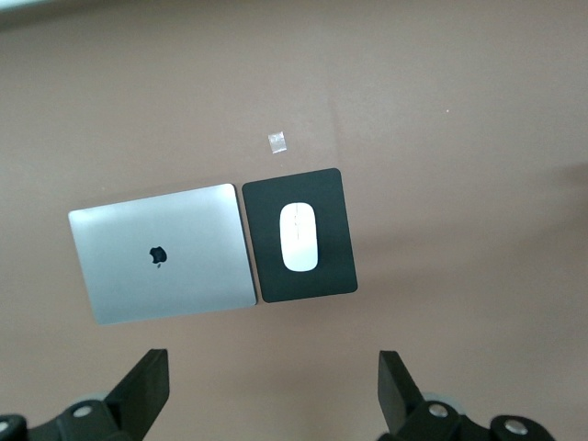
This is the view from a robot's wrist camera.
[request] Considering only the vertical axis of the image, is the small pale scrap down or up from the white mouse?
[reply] up
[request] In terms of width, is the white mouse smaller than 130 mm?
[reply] yep
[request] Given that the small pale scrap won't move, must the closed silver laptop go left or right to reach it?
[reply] right
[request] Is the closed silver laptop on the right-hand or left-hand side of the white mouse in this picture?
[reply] left
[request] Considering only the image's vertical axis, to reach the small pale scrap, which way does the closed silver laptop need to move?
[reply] up
